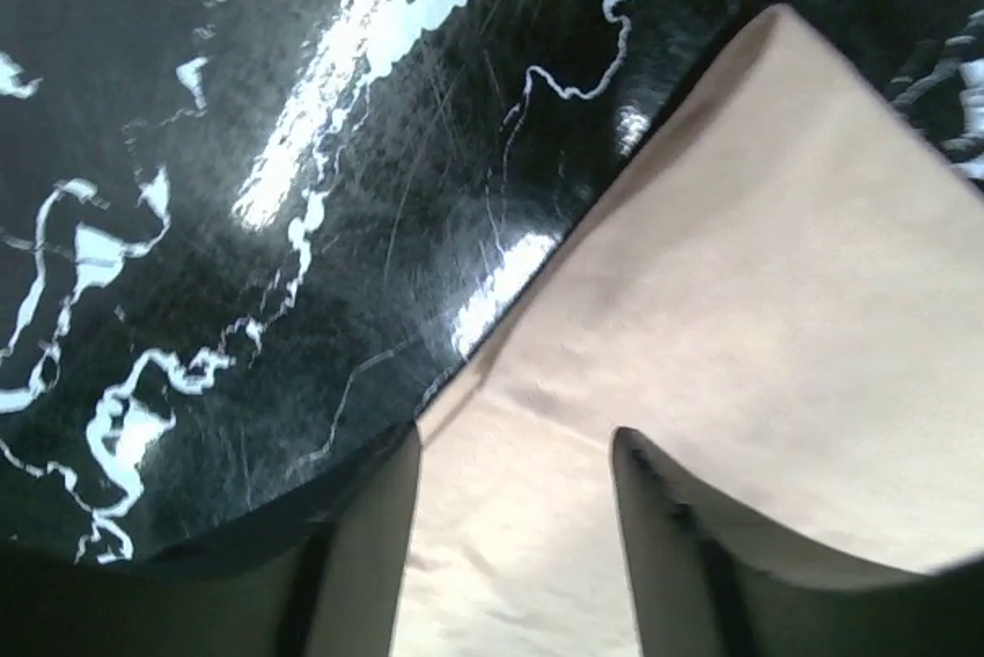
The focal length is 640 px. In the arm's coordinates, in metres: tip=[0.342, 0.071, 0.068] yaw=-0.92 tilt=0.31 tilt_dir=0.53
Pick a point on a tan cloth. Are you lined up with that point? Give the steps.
Tan cloth: at (787, 297)
Spot straight below the gripper: (511, 333)
Gap right in the image ≈ 0.081 m
Gap up in the image ≈ 0.014 m
Image right, in the arm's axes = (cos(yaw), sin(yaw)) = (cos(-0.92), sin(-0.92)) = (0.606, -0.796)
Image up, in the arm's axes = (-sin(yaw), cos(yaw)) = (0.796, 0.606)
Move = gap right × image right + gap up × image up = 0.081 × (0.606, -0.796) + 0.014 × (0.796, 0.606) = (0.060, -0.056) m
Goal = tip + move = (0.342, 0.071) + (0.060, -0.056) = (0.402, 0.015) m
Distance to move = √(0.060² + (-0.056)²) = 0.082 m
Lined up (within 0.02 m)? 0.082 ≥ 0.02, so no
